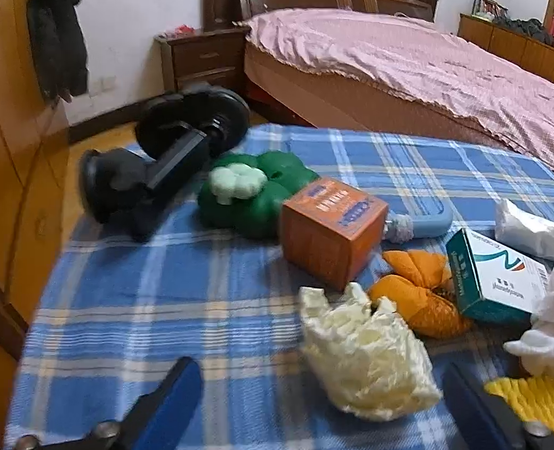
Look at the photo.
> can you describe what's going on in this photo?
it's a bedroom with a table in front covered in a blue plaid cloth, with a bunch of odds and ends on it like small boxes, crumpled paper, plush-looking things and a black dumbbell-shaped object. behind it there's a bed with a pink cover and a dark wooden nightstand.
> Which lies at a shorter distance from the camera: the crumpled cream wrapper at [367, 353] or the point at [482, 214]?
the crumpled cream wrapper at [367, 353]
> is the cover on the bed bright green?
no, it's pink
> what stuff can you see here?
boxes, crumpled paper, plush-looking things, a dumbbell-shaped object, a bed, a nightstand
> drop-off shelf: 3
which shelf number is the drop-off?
shelf 3
